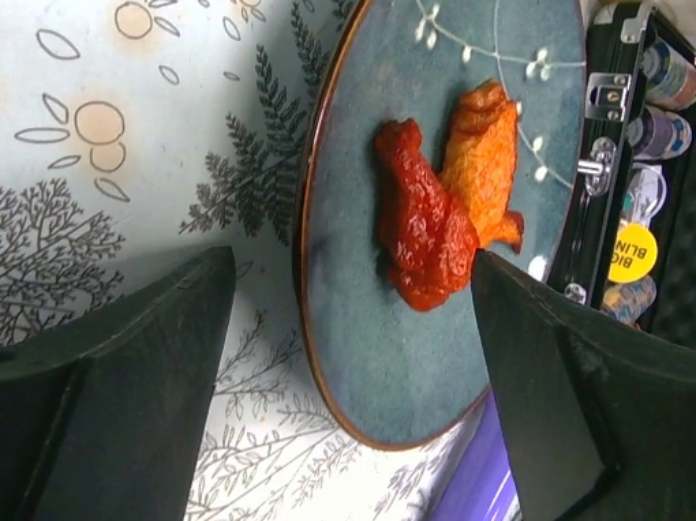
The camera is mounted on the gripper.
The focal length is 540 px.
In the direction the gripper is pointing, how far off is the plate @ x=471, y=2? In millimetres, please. Estimated 105 millimetres.
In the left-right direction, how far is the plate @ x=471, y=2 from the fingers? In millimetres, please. Approximately 44 millimetres right.
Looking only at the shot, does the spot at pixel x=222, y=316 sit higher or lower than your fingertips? In the shot, the spot at pixel x=222, y=316 appears lower than the fingertips.
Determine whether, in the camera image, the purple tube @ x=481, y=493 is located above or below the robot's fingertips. In the camera image, the purple tube @ x=481, y=493 is below the robot's fingertips.
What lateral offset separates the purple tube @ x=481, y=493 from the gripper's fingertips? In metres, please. Just about 0.070 metres right.
